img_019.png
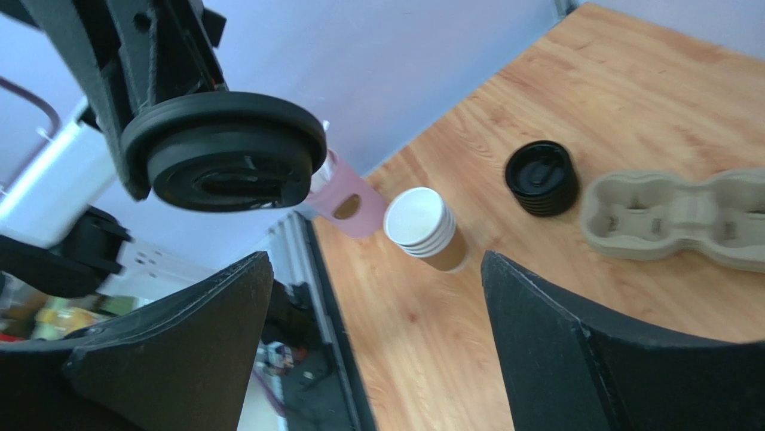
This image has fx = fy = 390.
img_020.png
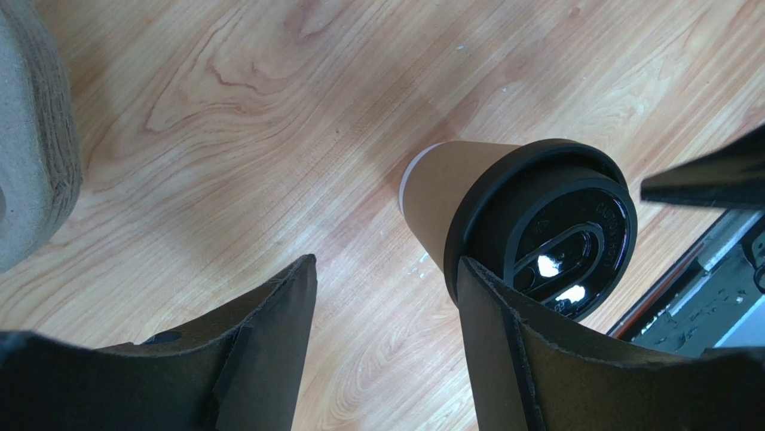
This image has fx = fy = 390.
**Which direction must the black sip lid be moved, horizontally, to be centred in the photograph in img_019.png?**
left

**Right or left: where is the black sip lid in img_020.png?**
right

